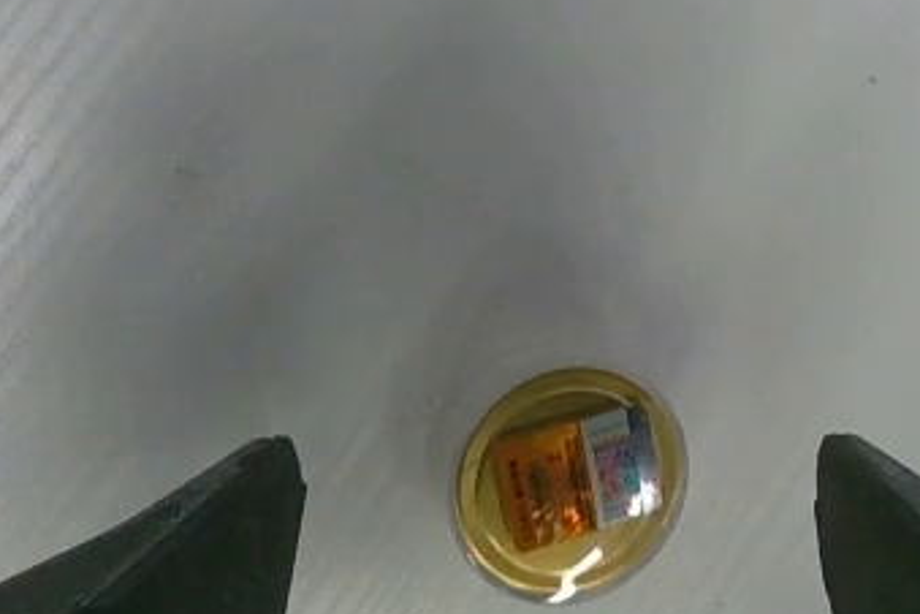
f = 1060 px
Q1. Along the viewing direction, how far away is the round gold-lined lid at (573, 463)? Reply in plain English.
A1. Maybe 16 cm.

